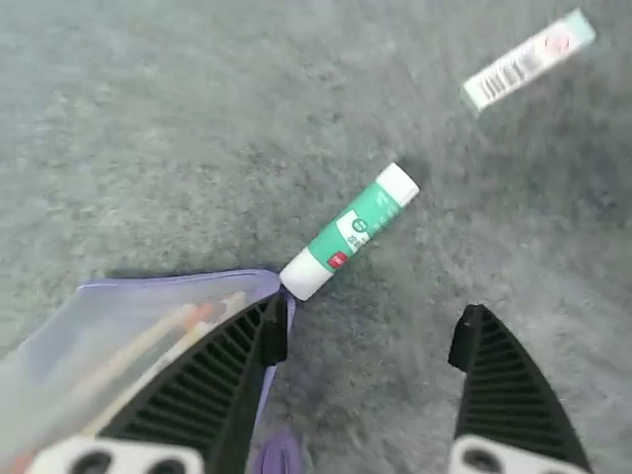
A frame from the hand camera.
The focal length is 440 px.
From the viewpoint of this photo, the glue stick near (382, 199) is 22.3 centimetres away.
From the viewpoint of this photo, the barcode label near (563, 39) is 22.3 centimetres away.
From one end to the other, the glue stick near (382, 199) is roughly 8.6 centimetres.
